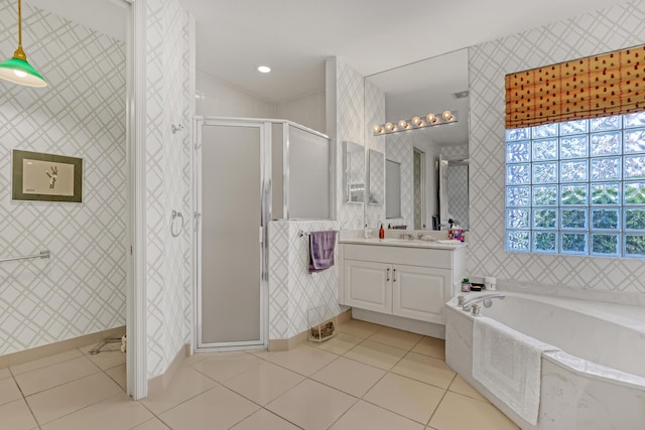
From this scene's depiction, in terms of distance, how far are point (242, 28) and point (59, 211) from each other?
2257 mm

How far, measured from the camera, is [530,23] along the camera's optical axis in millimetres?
2500

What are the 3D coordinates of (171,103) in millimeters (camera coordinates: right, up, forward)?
(-1082, 804, 2090)

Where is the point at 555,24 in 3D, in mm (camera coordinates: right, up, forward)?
(1992, 1627, 2484)

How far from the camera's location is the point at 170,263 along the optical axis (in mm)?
2078

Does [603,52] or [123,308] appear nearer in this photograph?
[603,52]

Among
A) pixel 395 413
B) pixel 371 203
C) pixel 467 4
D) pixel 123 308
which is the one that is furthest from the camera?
pixel 371 203

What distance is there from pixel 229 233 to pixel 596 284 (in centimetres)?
304

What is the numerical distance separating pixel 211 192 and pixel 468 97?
2.60 metres

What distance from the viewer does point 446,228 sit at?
3.03m

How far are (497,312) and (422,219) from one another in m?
1.13

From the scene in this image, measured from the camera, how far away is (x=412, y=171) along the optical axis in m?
3.26

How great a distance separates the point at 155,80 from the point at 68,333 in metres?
2.28

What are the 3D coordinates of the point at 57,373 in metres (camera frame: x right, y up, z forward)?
(-1.94, -1.16, 2.14)

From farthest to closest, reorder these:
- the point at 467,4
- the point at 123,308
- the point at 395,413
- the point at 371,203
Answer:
1. the point at 371,203
2. the point at 123,308
3. the point at 467,4
4. the point at 395,413

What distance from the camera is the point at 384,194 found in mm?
3477

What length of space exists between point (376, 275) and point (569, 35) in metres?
2.66

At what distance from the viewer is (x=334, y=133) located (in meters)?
3.14

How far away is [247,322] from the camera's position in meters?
2.52

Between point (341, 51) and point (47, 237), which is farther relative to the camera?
point (341, 51)

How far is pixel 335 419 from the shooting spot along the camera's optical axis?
1649 millimetres

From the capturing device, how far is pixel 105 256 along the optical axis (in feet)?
9.02
